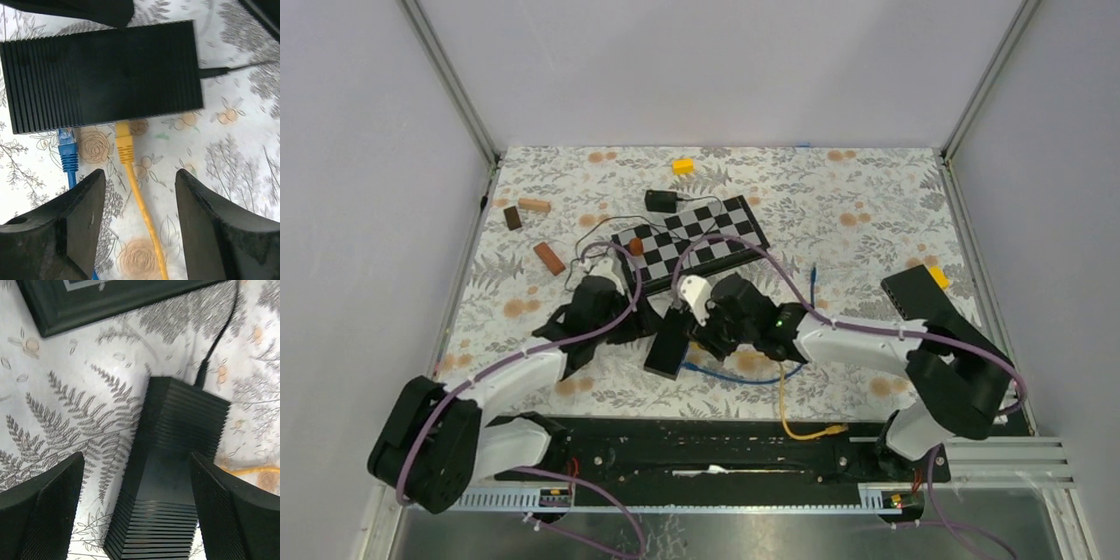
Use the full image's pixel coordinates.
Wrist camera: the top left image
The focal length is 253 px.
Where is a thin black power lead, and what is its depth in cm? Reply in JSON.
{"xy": [230, 71], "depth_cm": 21.1}
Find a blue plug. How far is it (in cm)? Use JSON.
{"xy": [67, 149], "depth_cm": 19.0}
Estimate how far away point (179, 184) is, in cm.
13.3
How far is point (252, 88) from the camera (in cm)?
21.4
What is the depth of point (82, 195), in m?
0.099
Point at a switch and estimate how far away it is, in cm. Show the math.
Position in the image: (101, 73)
Endpoints: (6, 88), (197, 65)
Apparent size = √((197 - 6)² + (88 - 65)²) = 192 px
Actual size ≈ 13.7 cm
Depth = focal length × actual size / apparent size = 253 × 13.7 / 192 = 18.1 cm
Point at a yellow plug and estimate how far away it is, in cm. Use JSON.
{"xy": [123, 143], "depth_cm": 19.3}
